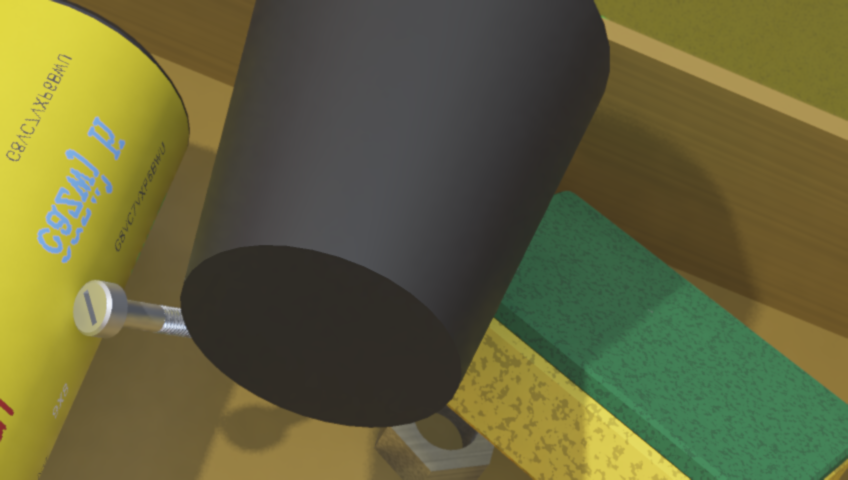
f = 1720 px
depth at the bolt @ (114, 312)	346 millimetres
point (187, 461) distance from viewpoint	400 millimetres
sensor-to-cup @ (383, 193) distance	314 millimetres
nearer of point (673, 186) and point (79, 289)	point (79, 289)
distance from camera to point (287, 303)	321 millimetres
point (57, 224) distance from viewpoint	351 millimetres
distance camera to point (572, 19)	353 millimetres
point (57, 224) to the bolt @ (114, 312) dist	22 millimetres
